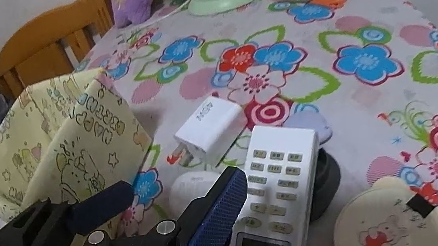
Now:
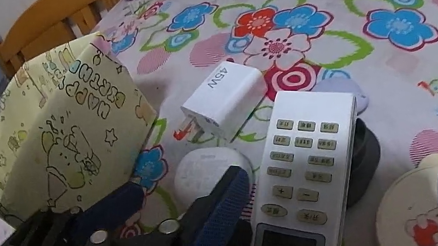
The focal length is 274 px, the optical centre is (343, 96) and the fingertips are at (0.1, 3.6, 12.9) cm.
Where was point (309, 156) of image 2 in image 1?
[278, 180]
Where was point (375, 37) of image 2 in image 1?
[343, 73]
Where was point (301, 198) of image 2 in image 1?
[273, 213]
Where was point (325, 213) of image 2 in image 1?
[291, 224]
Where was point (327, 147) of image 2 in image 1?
[292, 173]
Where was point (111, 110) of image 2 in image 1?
[113, 136]
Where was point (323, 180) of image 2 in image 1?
[290, 199]
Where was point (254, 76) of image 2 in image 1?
[236, 110]
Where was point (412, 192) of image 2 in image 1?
[365, 208]
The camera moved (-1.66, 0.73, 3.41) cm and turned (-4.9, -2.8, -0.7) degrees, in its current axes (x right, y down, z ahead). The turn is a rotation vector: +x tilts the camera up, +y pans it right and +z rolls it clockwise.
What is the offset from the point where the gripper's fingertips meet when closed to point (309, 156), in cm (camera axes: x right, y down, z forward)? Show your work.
In image 1: (278, 180)
Lens distortion: too large to triangulate
Depth ~ 12.8 cm
Right of the camera = (x - centre x) * depth / focal length = (309 - 343) * 12.8 / 274 = -1.6 cm
Down from the camera = (y - centre y) * depth / focal length = (156 - 96) * 12.8 / 274 = 2.8 cm
Offset = (right, down, depth) - fingertips = (-1.6, 2.8, 12.8) - (0.1, 3.6, 12.9) = (-1.7, -0.8, -0.1) cm
Between the fingers? yes
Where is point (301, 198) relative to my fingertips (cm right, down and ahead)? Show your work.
In image 1: (273, 213)
Lens distortion: too large to triangulate
Depth ~ 12.0 cm
Right of the camera ~ -1.9 cm
Down from the camera ~ 4.8 cm
Offset = (right, down, depth) - fingertips = (-1.9, 4.8, 12.0) - (0.1, 3.6, 12.9) = (-2.0, 1.2, -0.9) cm
Between the fingers? maybe
